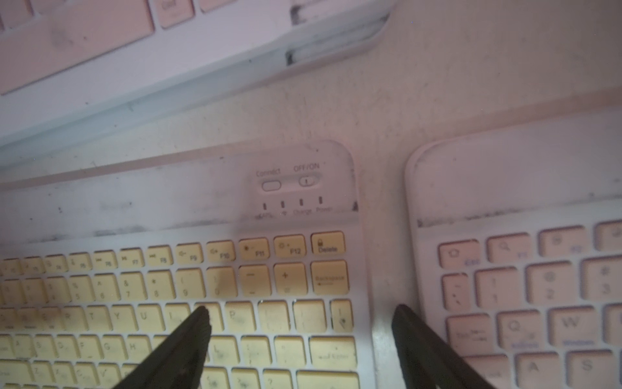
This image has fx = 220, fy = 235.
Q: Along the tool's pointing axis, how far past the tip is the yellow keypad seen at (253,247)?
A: 0.7 in along the approach axis.
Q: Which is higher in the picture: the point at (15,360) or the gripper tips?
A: In the picture, the gripper tips appear higher than the point at (15,360).
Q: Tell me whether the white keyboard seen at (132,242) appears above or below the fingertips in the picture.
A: In the picture, the white keyboard seen at (132,242) is above the fingertips.
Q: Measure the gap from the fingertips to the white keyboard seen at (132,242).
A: Around 3.7 in to the white keyboard seen at (132,242).
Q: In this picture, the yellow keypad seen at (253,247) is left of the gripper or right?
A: Confirmed: left.
